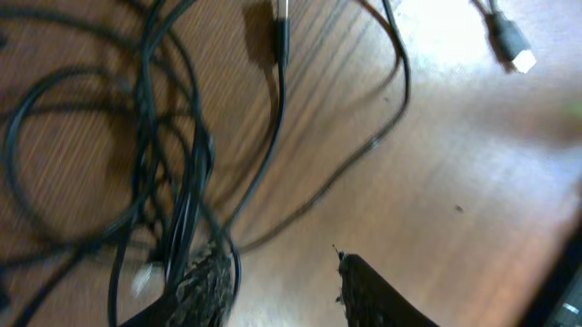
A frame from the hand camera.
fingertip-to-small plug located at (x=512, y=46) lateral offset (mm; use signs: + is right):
163
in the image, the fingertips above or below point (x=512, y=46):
below
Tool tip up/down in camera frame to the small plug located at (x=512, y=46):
up
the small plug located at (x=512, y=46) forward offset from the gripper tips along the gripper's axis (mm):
160
